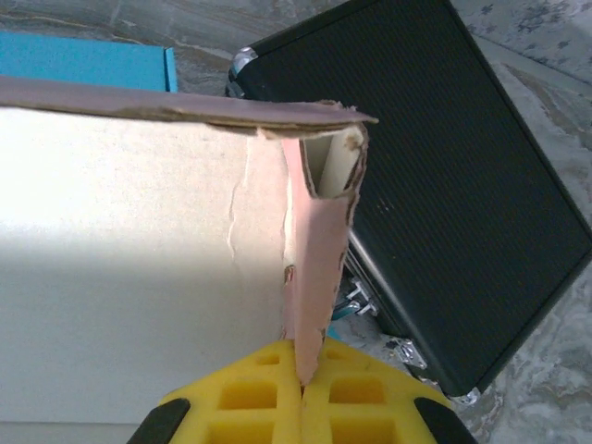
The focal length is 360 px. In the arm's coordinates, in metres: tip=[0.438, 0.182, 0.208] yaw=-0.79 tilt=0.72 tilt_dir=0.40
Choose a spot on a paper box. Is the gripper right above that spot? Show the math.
Paper box: at (319, 268)
Where the gripper would land: (234, 328)
Gap right in the picture: about -0.007 m (measured in the arm's xy plane; from this camera angle, the point appears right of the landing spot)
Gap up in the picture: about 0.021 m
Picture right, in the arm's axes = (cos(yaw), sin(yaw)) = (cos(-0.79), sin(-0.79)) = (0.704, -0.710)
Picture up, in the arm's axes = (-sin(yaw), cos(yaw)) = (0.710, 0.704)
Move = gap right * picture right + gap up * picture up = -0.007 * (0.704, -0.710) + 0.021 * (0.710, 0.704) = (0.010, 0.020) m
New position = tip + move = (0.438, 0.182) + (0.010, 0.020) = (0.448, 0.202) m
Length of the move = sqrt(0.010^2 + 0.020^2) = 0.022 m
Lined up (within 0.02 m)? 0.022 >= 0.02, so no
